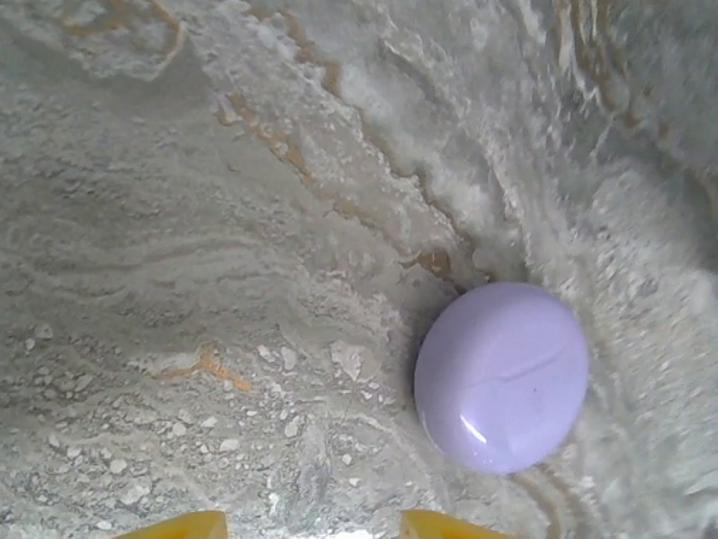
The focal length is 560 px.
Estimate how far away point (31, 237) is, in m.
0.10
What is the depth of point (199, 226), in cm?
11.7
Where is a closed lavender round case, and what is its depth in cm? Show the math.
Position in the image: (500, 378)
Edge pixels: (502, 282), (502, 473)
Size in pixels = 473 - 282 = 191 px
Actual size ≈ 4.8 cm
Distance = focal length × actual size / size in pixels = 560 × 4.8 / 191 = 14.1 cm
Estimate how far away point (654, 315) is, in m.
0.18
